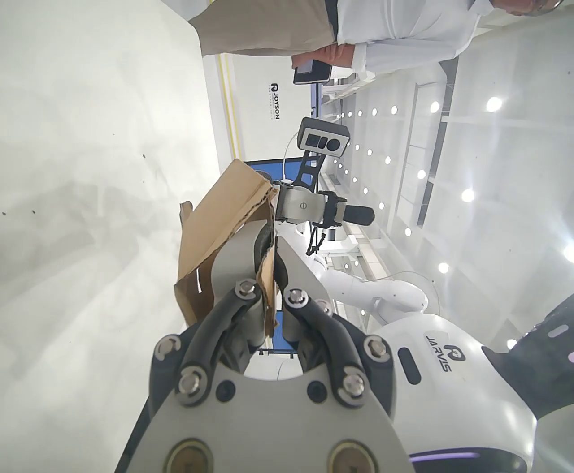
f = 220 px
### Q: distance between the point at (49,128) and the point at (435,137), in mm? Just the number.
6248

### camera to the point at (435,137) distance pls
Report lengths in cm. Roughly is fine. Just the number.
461

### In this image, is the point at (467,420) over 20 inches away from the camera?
No.

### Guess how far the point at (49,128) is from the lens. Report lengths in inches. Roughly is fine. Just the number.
8

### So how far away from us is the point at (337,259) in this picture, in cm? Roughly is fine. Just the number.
669

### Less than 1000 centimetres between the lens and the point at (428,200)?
Yes.

